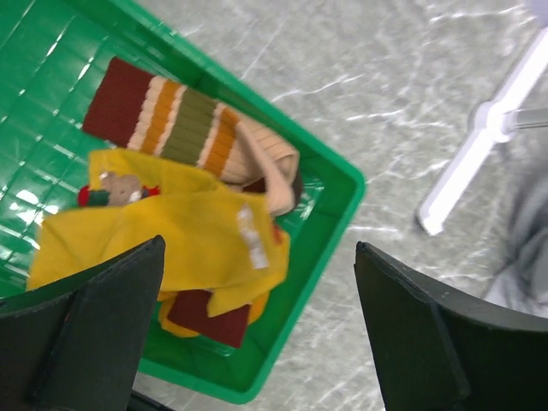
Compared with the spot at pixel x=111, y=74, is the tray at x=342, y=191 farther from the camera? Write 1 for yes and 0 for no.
1
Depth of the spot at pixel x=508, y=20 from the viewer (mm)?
It's roughly 472 mm from the lens.
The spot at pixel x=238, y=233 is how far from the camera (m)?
0.252 m from the camera.
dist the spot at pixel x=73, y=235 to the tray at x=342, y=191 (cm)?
About 24.8 cm.
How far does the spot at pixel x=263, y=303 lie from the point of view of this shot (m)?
0.338 m.
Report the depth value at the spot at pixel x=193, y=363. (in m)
It's about 0.309 m away.
